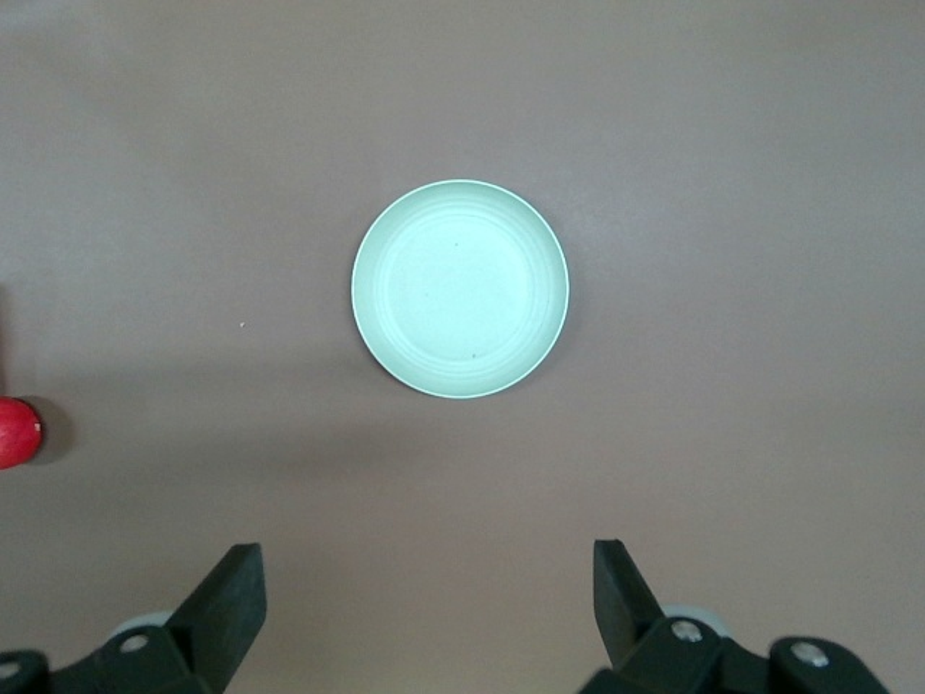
**Question:** Can I get the width of the pale green plate at pixel x=460, y=273, in cm? Digits only.
**Answer:** 23

**Question:** Depth to the red fruit at pixel x=20, y=427, please. (Unit: cm) Digits only.
**Answer:** 57

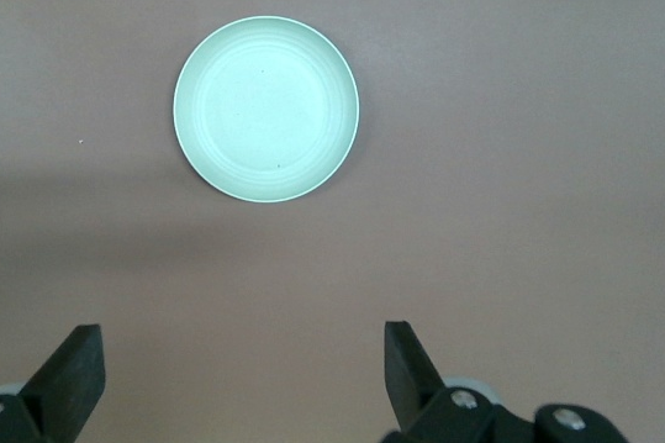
**Question:** Depth to the pale green plate at pixel x=265, y=95, please. (Unit: cm) Digits only.
**Answer:** 60

